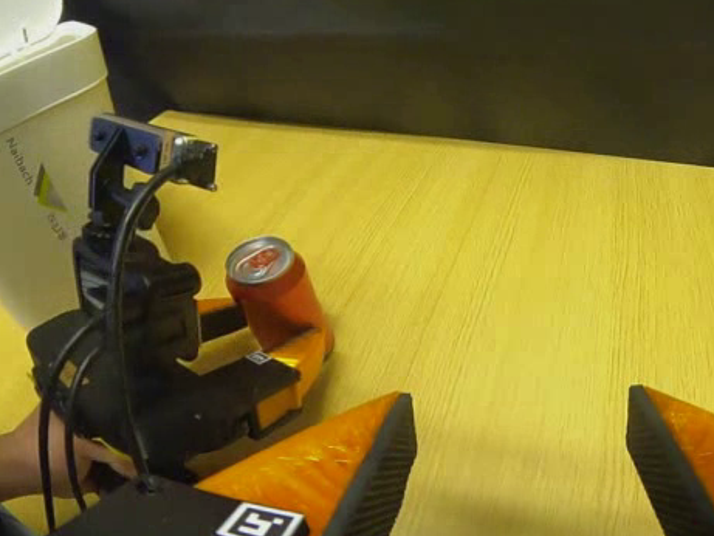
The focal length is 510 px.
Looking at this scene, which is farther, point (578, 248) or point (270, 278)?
point (578, 248)

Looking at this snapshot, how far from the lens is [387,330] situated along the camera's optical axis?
0.413 metres

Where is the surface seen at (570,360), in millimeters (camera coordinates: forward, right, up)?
(354, 159, -87)

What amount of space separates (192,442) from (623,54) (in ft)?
1.761

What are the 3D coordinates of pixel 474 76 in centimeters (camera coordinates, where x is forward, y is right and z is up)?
(51.9, 12.8, 25.0)

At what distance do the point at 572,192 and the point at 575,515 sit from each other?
395 mm

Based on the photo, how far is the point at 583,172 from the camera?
534 millimetres

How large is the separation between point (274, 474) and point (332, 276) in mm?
359

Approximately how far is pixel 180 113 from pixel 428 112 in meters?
0.482

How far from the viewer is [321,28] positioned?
542mm

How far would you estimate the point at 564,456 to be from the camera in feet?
0.972

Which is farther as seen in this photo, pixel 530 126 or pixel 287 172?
pixel 287 172

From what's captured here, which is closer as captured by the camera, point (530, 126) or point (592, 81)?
point (592, 81)

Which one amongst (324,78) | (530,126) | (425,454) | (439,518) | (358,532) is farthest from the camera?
(324,78)

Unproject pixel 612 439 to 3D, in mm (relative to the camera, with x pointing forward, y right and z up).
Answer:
(295, 164, -145)

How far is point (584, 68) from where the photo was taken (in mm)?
451

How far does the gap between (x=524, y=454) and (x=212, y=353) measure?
10.48 inches

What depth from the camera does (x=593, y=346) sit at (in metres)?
0.358

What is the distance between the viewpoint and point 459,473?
306mm

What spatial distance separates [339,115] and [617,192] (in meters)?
0.388

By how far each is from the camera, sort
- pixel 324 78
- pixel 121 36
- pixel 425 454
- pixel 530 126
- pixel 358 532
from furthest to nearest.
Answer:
pixel 121 36 > pixel 324 78 > pixel 530 126 > pixel 425 454 > pixel 358 532

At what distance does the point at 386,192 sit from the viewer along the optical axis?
563mm

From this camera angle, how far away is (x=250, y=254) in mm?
347
